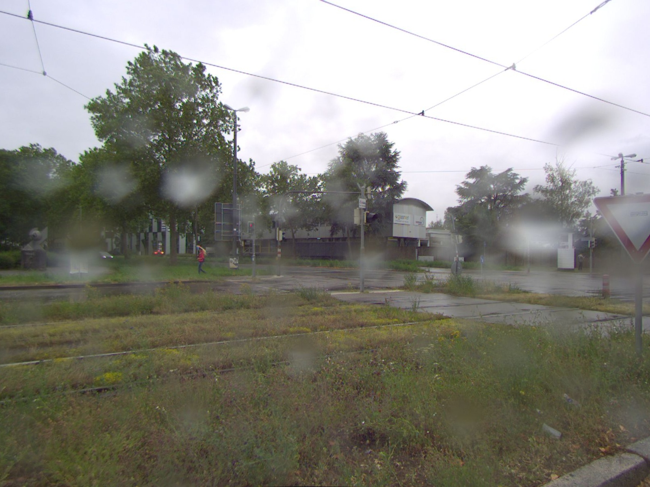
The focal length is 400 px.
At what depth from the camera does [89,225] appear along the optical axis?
43.2 m

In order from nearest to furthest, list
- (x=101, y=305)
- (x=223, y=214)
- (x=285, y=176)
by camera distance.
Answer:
(x=101, y=305), (x=223, y=214), (x=285, y=176)

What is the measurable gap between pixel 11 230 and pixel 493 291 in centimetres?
5058

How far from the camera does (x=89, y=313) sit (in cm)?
848

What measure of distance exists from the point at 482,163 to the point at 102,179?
6859 cm

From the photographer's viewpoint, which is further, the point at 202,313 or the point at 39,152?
the point at 39,152

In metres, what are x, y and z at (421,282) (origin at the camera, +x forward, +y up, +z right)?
(15.44, -1.45, 3.69)

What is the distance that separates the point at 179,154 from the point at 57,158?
45549 mm

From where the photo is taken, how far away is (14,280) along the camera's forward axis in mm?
13860

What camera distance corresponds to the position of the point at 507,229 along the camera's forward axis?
76.3 metres

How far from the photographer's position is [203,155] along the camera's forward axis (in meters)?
32.4

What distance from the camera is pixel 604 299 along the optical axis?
12.5 meters

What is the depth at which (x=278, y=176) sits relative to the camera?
6168 cm

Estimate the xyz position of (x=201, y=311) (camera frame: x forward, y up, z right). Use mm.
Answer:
(8710, -1437, -2718)

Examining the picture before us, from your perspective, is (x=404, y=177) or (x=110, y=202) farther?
(x=404, y=177)

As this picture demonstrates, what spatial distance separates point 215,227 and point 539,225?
2587 cm

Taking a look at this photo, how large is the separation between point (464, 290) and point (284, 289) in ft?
22.3

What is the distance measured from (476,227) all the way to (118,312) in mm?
47984

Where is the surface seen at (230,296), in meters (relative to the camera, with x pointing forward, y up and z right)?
(10.61, -1.36, -2.53)

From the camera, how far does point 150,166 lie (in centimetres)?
3191

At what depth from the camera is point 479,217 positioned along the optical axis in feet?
166

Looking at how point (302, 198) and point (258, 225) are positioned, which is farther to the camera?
point (258, 225)

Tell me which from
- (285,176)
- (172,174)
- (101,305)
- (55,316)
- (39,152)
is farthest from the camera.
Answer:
(39,152)
